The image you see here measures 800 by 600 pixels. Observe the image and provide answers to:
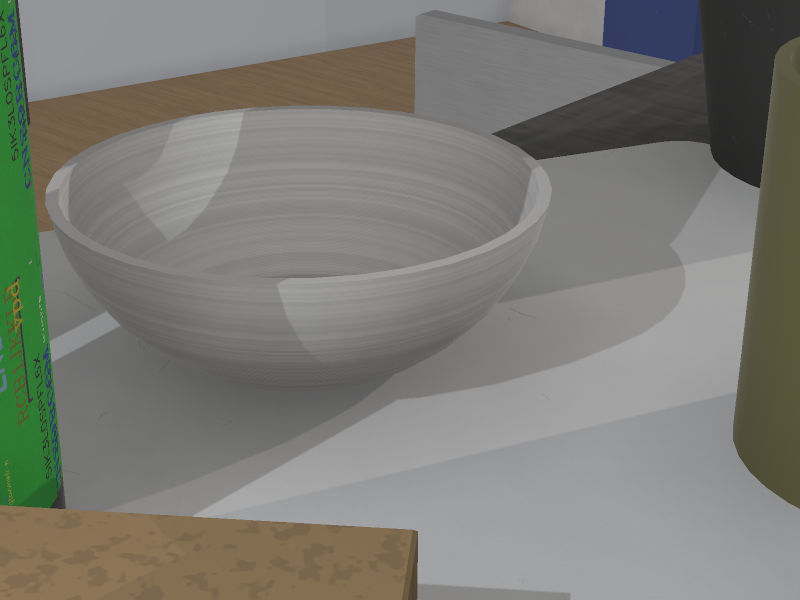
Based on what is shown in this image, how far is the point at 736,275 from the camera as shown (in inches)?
16.54

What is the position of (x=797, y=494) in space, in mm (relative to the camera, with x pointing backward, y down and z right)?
(-311, 40, 82)

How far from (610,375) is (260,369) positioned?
3.49 inches

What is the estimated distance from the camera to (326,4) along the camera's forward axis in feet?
12.641

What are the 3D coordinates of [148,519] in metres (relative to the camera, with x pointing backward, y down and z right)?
(-0.248, 0.036, -0.041)

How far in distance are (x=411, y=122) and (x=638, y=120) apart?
0.166 metres

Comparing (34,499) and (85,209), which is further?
(85,209)

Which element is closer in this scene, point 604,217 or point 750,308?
point 750,308

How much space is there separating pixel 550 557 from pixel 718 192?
0.703 ft

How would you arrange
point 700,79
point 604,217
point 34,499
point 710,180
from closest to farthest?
point 34,499, point 604,217, point 710,180, point 700,79

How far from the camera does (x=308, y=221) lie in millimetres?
414

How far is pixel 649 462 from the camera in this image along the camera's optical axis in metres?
0.329

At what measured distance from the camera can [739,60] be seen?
0.468 meters

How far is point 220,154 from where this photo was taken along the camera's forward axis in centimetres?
41.1

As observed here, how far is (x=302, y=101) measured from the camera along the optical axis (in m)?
3.515

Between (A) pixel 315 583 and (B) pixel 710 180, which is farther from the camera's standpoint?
(B) pixel 710 180

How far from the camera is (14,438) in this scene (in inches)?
10.51

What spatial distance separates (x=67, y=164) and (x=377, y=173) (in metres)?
0.086

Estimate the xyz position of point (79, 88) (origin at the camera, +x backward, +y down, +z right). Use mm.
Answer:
(-3555, -497, -754)

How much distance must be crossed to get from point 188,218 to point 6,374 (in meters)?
0.147

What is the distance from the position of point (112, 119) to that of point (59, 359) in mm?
3093

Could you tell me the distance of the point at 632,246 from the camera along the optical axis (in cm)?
43.8

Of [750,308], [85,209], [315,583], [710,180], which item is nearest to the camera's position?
[315,583]
